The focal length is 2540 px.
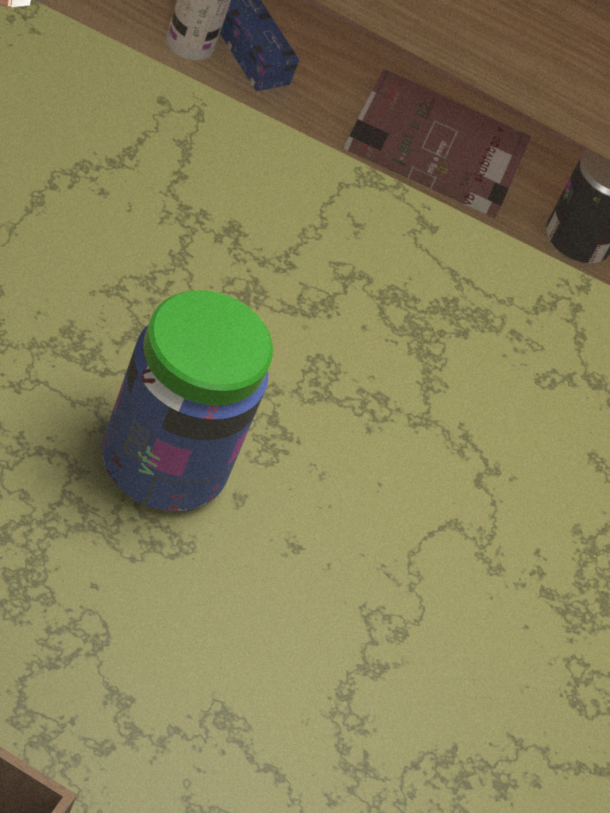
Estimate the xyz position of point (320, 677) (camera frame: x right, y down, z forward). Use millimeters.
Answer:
(7, 125, 1173)

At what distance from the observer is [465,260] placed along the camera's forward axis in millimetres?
1362

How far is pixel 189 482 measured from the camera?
118.4 centimetres

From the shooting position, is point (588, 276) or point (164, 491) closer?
point (164, 491)

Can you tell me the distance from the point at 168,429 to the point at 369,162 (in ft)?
4.953

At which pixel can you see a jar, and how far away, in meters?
(187,400), 1.143 meters

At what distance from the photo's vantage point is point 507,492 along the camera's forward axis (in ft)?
4.172

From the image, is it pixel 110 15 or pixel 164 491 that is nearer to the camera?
pixel 164 491

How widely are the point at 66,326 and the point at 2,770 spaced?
30.2 cm

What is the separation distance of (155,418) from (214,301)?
61 millimetres

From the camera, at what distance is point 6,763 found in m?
1.017

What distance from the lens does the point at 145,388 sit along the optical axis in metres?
1.148

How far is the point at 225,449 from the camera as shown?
117.3 cm

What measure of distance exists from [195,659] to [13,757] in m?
0.160

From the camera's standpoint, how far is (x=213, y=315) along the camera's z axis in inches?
45.54

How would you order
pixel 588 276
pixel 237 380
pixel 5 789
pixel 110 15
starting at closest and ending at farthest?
pixel 5 789, pixel 237 380, pixel 588 276, pixel 110 15

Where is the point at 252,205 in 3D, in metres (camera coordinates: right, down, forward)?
(-0.028, -0.107, 1.345)

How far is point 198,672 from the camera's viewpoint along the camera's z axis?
1157 millimetres
